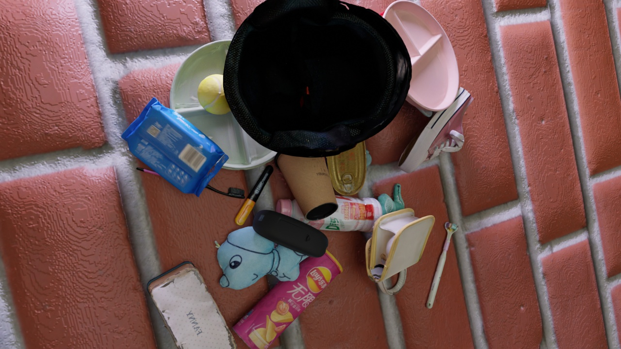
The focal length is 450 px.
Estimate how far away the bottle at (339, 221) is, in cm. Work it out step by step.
Edge pixels: (275, 209), (382, 212)
Real span across the line of sight ≈ 20.2 cm
Apparent span = √((382 − 275)² + (212 − 209)²) = 107 px
Depth = focal length × real span / apparent span = 450 × 20.2 / 107 = 85.0 cm
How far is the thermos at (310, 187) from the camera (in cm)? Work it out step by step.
Edge pixels: (284, 154), (318, 220)
Real span across the line of sight ≈ 13.0 cm
Apparent span = √((318 − 284)² + (220 − 154)²) = 74 px
Depth = focal length × real span / apparent span = 450 × 13.0 / 74 = 79.1 cm
